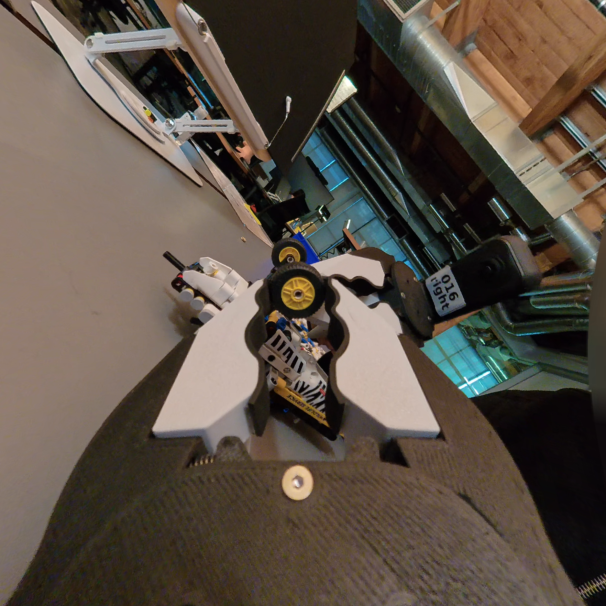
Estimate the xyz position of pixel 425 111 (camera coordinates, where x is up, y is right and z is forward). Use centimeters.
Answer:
(265.9, 170.7, 366.9)

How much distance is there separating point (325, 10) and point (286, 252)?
0.470 metres

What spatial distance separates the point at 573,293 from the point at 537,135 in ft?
5.583

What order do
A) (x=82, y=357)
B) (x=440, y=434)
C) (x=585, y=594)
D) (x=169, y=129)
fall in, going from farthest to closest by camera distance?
(x=169, y=129), (x=585, y=594), (x=82, y=357), (x=440, y=434)

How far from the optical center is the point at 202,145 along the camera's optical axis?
237.6 cm

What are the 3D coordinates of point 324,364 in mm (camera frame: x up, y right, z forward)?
(-59, 20, 247)

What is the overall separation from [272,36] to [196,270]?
390mm

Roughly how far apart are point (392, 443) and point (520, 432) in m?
0.345

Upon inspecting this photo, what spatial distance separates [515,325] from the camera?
3598mm

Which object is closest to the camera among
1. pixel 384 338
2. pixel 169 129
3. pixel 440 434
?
pixel 440 434

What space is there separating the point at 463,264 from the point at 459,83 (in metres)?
3.196

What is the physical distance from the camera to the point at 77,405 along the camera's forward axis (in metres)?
0.103

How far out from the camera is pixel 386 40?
2.727m

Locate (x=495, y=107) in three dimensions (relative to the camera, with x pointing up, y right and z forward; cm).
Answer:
(174.6, 172.4, 236.8)

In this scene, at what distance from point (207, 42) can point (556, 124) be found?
384.8 centimetres

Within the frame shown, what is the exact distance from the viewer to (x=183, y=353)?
0.084m

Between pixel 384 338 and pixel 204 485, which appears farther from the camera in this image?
pixel 384 338

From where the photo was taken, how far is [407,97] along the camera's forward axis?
3905mm

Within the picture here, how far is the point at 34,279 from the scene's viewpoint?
118mm

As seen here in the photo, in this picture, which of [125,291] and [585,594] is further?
[585,594]

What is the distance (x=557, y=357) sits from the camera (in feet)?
10.717

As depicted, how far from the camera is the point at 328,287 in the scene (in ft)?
0.407

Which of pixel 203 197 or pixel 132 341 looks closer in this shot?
pixel 132 341
